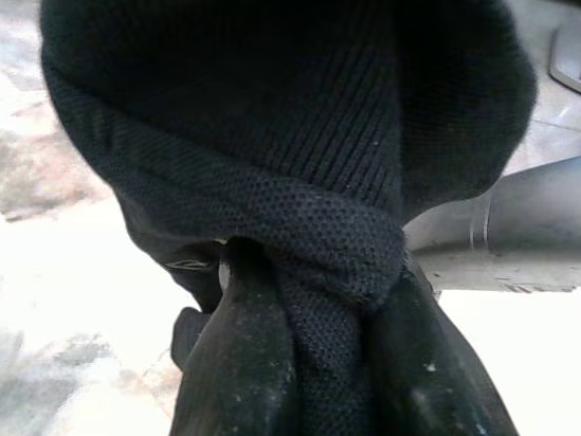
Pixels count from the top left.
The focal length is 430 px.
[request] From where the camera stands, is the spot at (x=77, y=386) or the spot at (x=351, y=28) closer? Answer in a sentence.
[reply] I'd say the spot at (x=351, y=28).
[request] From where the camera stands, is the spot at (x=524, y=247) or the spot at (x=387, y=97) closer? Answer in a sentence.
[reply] I'd say the spot at (x=387, y=97).
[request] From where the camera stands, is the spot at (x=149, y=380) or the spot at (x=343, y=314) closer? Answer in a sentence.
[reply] I'd say the spot at (x=343, y=314).
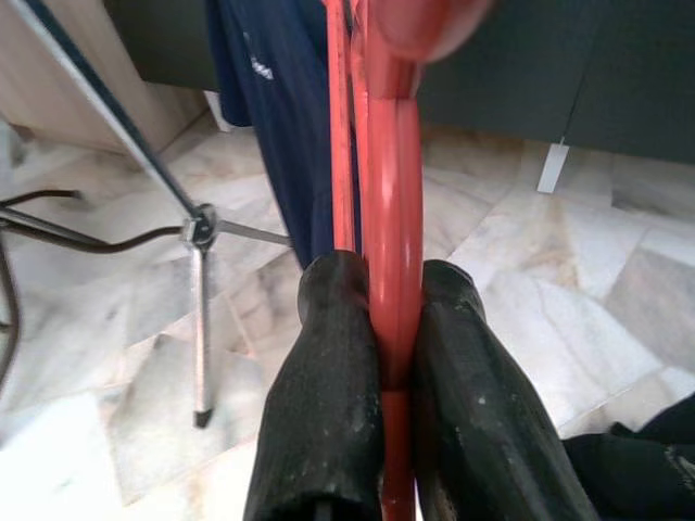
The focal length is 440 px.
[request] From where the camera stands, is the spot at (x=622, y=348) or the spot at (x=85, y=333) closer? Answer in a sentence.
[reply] I'd say the spot at (x=622, y=348).
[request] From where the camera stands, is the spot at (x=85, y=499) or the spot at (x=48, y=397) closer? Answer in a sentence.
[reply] I'd say the spot at (x=85, y=499).
